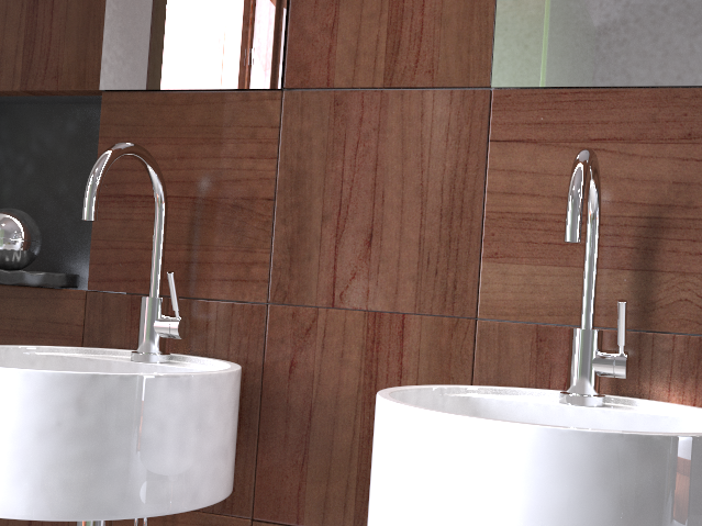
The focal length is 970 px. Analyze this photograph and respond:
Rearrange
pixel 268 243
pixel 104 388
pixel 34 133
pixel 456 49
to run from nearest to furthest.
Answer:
pixel 104 388 < pixel 456 49 < pixel 268 243 < pixel 34 133

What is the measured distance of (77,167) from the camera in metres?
1.71

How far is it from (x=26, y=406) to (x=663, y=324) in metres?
0.78

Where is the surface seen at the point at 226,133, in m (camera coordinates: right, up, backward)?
(-0.19, 0.20, -1.48)

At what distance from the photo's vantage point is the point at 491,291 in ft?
4.33

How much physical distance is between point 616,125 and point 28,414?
810 mm

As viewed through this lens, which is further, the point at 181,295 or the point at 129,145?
the point at 181,295

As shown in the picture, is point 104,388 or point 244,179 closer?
point 104,388

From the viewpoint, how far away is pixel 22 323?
1.59m

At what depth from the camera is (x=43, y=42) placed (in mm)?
1610

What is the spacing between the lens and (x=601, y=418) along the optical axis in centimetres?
118

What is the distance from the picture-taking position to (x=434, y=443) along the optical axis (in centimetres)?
93

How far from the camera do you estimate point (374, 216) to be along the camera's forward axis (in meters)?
1.39

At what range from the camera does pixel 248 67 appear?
1.47m

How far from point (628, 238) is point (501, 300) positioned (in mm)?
187

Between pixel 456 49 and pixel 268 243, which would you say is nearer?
pixel 456 49

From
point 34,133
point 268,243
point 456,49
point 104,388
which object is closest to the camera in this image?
point 104,388

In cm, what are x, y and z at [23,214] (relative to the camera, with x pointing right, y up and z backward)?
(-53, 8, -159)

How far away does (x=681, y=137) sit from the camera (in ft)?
4.08

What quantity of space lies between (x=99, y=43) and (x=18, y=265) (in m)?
0.38

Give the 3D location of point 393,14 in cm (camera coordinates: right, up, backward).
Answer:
(6, 35, -139)

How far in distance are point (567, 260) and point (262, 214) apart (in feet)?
1.50

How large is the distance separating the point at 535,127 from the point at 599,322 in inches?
10.8
